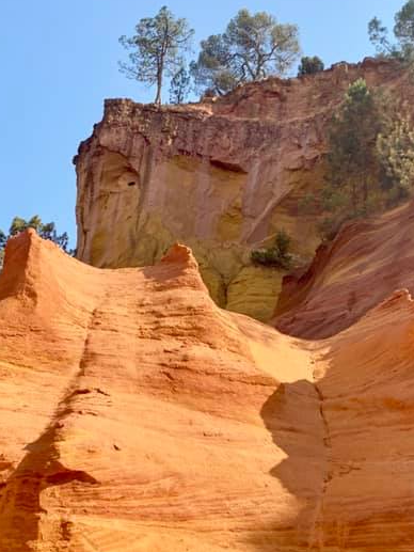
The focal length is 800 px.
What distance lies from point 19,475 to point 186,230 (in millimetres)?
31711

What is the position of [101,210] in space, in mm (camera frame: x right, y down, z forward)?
(-5421, -3366, 42068)

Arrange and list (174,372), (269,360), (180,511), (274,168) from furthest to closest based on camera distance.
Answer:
(274,168), (269,360), (174,372), (180,511)

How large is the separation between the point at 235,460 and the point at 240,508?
0.72 meters

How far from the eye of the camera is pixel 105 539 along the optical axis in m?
7.62

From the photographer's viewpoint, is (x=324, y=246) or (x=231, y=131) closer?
(x=324, y=246)

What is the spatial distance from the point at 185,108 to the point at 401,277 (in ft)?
83.1

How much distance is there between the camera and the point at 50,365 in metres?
9.87

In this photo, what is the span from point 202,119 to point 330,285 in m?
21.1

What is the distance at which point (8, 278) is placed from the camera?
427 inches

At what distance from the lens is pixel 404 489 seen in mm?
8930

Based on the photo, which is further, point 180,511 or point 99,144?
point 99,144

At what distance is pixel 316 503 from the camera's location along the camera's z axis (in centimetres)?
910

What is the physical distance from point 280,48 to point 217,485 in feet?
147

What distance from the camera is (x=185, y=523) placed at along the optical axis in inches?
324

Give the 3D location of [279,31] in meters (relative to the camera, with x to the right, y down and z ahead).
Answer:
(4.52, -15.26, 50.28)

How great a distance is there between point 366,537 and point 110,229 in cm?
3355

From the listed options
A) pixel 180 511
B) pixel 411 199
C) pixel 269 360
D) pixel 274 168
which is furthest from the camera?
pixel 274 168

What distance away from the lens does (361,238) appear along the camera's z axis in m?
25.6

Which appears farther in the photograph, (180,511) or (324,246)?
(324,246)

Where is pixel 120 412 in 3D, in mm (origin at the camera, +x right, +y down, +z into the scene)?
(-981, 1548, 9141)

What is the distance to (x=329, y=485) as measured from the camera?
31.0ft

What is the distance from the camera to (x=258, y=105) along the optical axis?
42.8 meters
